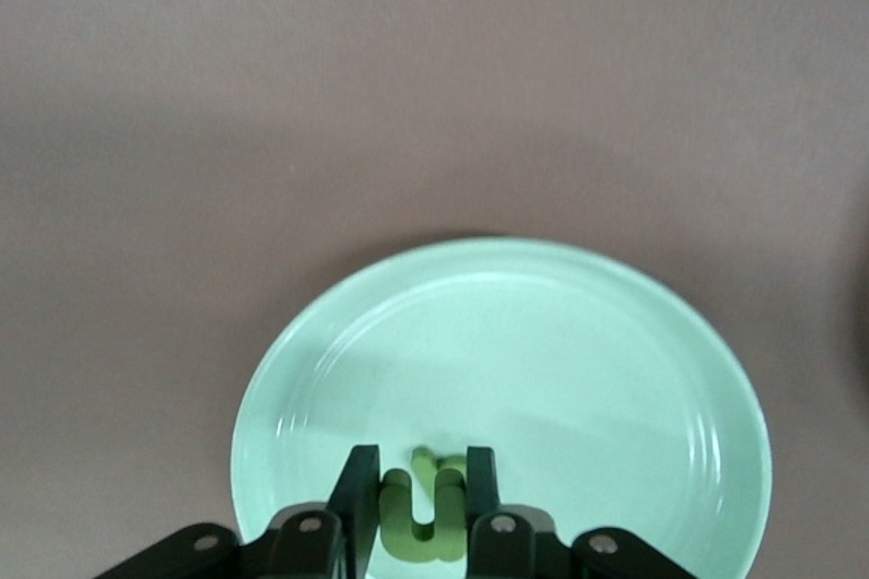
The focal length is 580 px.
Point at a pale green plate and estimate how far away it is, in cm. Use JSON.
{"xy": [537, 351], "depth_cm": 21.9}
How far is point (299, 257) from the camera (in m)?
0.219
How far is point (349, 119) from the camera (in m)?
0.205
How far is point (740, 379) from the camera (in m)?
0.194
